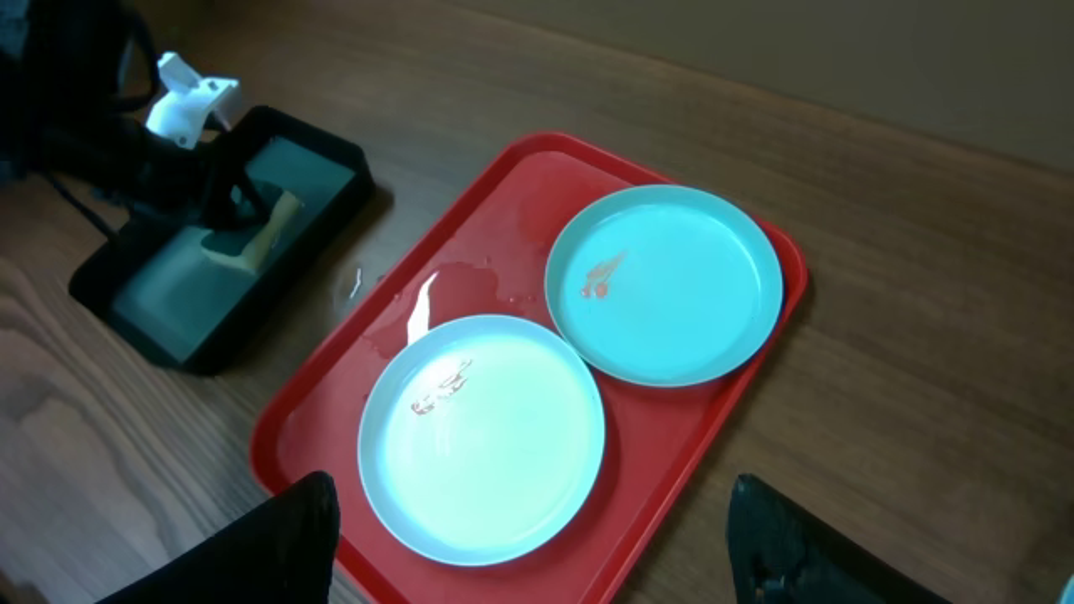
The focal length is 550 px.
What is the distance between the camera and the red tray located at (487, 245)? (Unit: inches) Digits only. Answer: 19.6
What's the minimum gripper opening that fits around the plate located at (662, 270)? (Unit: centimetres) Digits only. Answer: 18.5
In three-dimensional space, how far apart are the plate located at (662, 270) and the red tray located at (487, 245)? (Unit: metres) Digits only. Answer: 0.157
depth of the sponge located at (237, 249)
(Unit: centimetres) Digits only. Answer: 50.6
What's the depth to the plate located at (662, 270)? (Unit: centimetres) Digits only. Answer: 45.5
